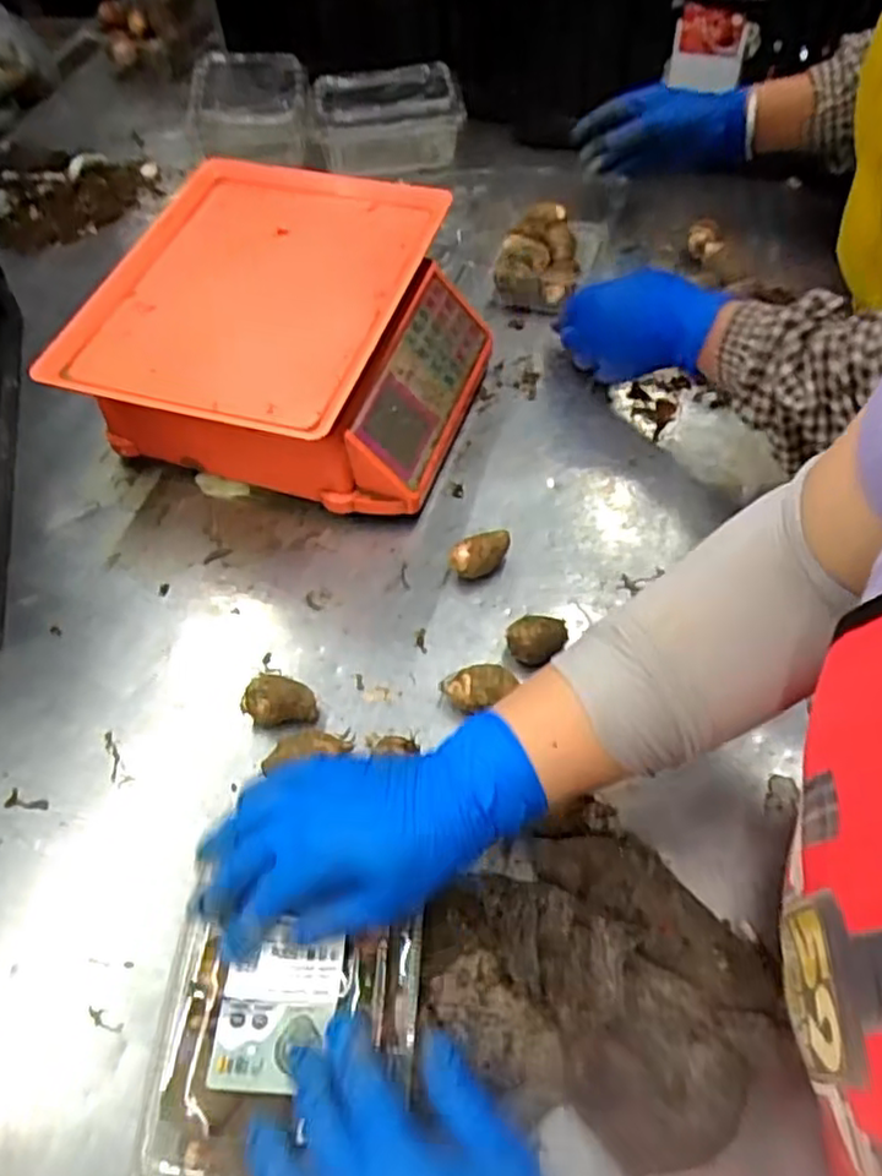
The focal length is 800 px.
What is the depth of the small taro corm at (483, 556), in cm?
61.5
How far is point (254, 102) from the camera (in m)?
0.94
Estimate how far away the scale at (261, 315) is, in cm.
68.0
